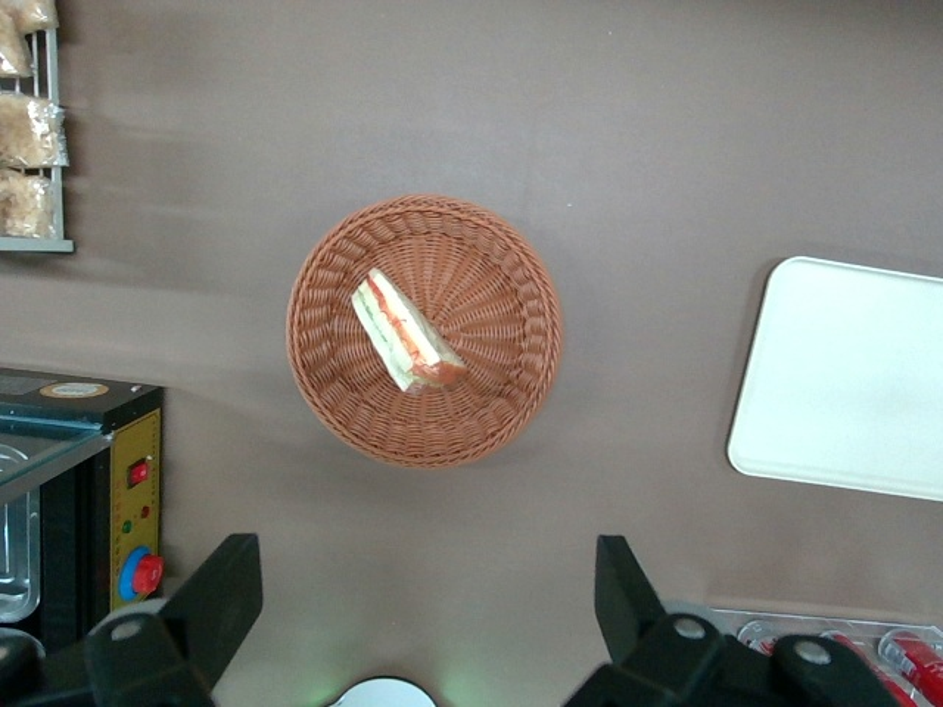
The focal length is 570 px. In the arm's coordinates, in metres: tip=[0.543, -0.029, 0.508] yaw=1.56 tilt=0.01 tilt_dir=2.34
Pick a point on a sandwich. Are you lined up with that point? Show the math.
Sandwich: at (405, 333)
Where the gripper would land: (459, 338)
Error right in the image ≈ -0.050 m
Error up in the image ≈ 0.016 m
Image right, in the arm's axes = (cos(yaw), sin(yaw)) = (cos(1.56), sin(1.56)) = (0.011, 1.000)
Image up, in the arm's axes = (-sin(yaw), cos(yaw)) = (-1.000, 0.011)
Move = error right × image right + error up × image up = -0.050 × (0.011, 1.000) + 0.016 × (-1.000, 0.011) = (-0.017, -0.050) m
Goal = tip + move = (0.543, -0.029) + (-0.017, -0.050) = (0.526, -0.079) m
Length of the move = √((-0.017)² + (-0.050)²) = 0.053 m
Lined up (within 0.02 m)? 0.053 ≥ 0.02, so no
